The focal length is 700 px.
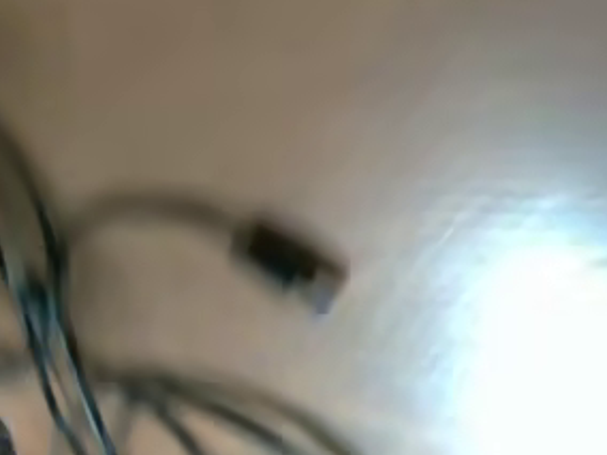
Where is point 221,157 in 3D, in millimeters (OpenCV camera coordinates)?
(-29, -26, 253)

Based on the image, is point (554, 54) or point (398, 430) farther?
point (398, 430)

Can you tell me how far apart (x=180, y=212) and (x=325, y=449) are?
0.110 m

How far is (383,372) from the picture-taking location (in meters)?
0.246

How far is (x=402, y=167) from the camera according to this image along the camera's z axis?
214mm

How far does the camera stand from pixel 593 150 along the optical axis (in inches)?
7.08

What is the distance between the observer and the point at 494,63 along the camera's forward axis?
0.612 ft

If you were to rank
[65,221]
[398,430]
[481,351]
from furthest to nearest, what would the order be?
[65,221] → [398,430] → [481,351]

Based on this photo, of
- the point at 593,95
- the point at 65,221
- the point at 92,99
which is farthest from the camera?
the point at 65,221

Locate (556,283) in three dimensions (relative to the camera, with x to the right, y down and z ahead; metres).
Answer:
(0.074, 0.016, 0.198)

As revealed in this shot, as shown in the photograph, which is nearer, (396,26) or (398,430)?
(396,26)

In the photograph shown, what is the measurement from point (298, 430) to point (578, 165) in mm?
158

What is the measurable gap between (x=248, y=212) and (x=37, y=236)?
13.2 centimetres

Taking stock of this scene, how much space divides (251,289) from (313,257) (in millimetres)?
35

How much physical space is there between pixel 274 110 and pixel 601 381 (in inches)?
5.26

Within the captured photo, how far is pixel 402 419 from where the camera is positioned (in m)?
0.248

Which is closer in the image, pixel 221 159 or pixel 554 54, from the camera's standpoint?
pixel 554 54

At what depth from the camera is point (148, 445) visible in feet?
1.126

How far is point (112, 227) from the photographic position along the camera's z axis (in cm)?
30.2

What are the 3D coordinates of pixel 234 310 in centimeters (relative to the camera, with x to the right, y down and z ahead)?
(-2.7, 3.3, 27.7)

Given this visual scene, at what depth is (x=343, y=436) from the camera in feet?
0.877

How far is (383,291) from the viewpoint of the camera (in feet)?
0.766

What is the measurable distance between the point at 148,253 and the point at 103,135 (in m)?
0.051
